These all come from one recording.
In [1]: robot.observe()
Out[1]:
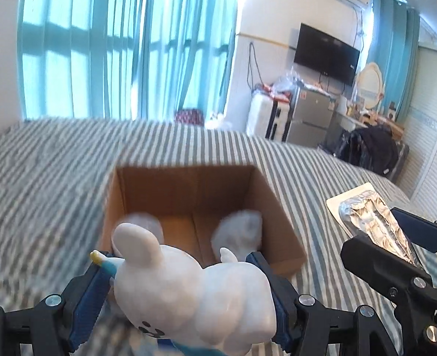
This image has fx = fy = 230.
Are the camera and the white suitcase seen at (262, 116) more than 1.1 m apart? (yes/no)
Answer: Yes.
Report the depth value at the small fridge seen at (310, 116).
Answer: 1.86 m.
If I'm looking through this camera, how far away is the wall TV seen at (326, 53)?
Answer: 1.84 m.
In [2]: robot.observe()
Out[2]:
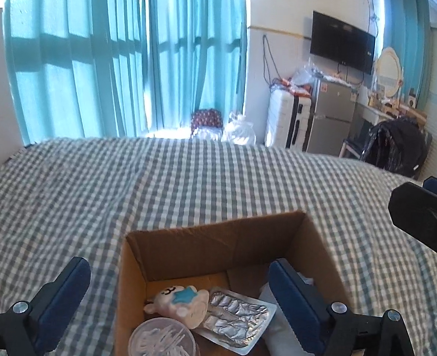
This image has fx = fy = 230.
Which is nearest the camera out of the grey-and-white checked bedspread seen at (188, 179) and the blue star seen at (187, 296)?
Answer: The blue star.
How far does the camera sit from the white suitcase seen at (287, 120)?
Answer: 1.72 m.
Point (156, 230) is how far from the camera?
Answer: 0.23 m.
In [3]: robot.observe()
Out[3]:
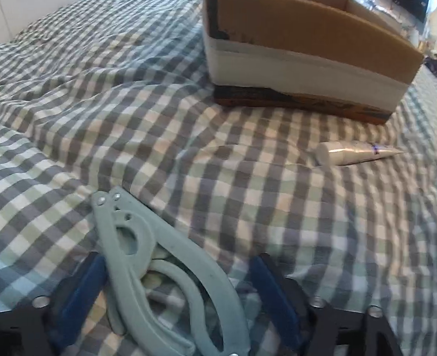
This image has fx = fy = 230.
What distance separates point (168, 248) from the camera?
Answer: 0.11 m.
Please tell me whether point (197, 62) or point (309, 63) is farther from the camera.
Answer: Point (197, 62).
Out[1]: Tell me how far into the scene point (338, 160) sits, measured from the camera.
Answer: 0.68 m.
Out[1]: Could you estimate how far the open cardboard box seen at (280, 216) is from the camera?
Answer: 0.29 m.
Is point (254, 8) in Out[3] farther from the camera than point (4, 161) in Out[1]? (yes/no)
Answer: No.
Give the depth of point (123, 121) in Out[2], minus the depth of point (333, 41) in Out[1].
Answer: -0.30 m.
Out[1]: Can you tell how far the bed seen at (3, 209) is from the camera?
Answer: 0.28 m.
